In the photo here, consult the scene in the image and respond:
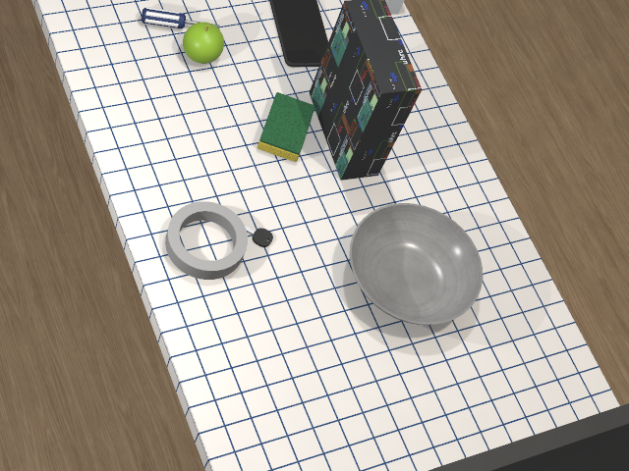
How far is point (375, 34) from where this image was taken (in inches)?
62.79

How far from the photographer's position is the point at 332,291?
1.616m

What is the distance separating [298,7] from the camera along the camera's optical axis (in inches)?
73.01

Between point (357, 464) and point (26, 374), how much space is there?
34.47 inches

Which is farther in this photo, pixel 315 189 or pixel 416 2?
pixel 416 2

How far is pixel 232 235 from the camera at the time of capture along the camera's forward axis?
1614 millimetres

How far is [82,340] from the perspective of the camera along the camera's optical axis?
7.278 feet

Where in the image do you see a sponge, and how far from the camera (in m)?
[286,127], 1.708 m

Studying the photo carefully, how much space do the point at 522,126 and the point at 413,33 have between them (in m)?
0.916

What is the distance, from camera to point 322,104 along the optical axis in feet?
5.699

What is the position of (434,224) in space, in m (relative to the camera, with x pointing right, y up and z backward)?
(0.167, 0.016, -1.674)

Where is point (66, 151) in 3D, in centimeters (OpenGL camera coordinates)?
(-49.8, 16.9, -242.2)

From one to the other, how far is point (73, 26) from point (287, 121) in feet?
1.117

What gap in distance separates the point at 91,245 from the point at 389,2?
80.4cm

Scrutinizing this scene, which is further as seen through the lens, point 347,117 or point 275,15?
point 275,15

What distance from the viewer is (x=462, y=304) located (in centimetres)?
161.6

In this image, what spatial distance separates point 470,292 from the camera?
1.626m

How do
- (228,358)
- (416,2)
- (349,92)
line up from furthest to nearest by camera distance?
(416,2) → (349,92) → (228,358)
